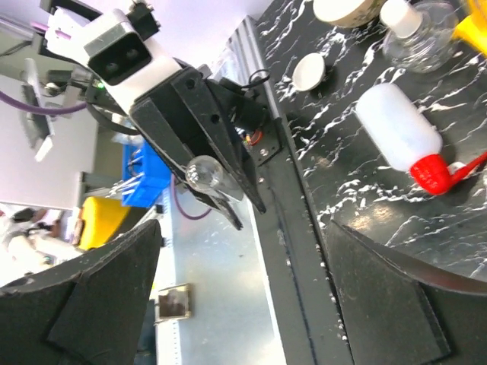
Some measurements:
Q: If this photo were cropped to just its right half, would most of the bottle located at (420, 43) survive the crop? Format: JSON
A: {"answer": "yes"}
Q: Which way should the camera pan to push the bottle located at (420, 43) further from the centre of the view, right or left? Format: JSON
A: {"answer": "left"}
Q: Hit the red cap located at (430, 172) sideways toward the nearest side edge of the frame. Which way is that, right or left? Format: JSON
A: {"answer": "right"}
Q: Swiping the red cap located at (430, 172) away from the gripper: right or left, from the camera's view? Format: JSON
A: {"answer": "right"}
